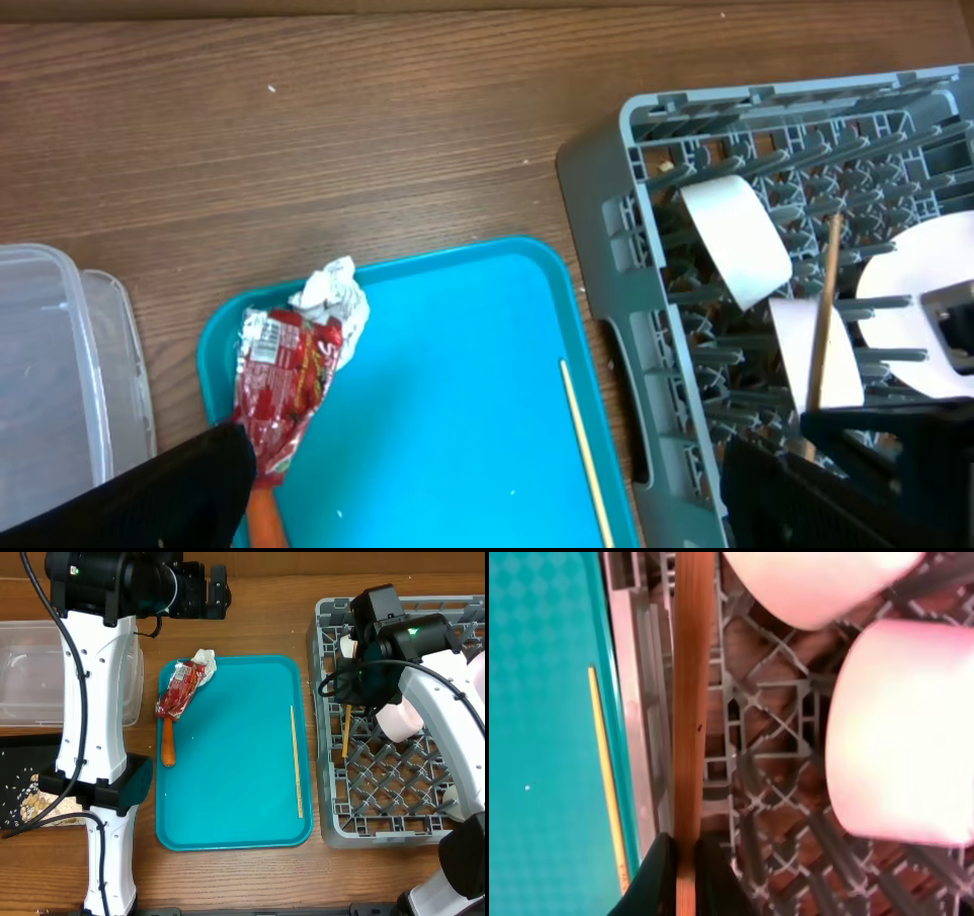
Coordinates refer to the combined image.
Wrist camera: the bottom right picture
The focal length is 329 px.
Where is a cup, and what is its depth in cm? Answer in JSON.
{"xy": [915, 734], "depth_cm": 13.3}
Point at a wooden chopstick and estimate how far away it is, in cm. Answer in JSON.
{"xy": [692, 704], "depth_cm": 7.8}
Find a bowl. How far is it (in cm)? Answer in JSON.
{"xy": [820, 581], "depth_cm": 13.6}
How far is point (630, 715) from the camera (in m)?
0.16
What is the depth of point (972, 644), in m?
0.13
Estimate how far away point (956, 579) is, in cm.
20.4
